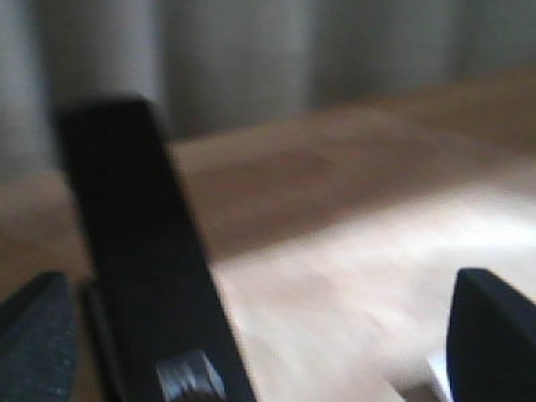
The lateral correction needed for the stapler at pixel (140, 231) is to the left.
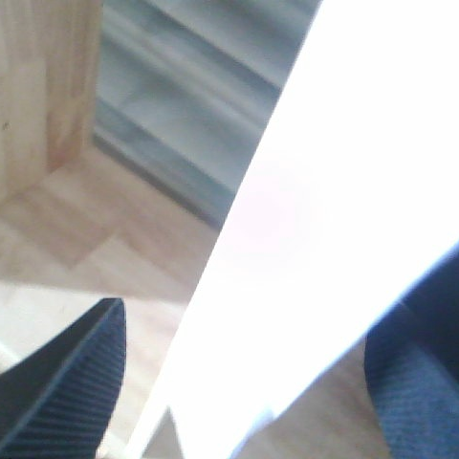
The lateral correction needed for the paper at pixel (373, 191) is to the right.
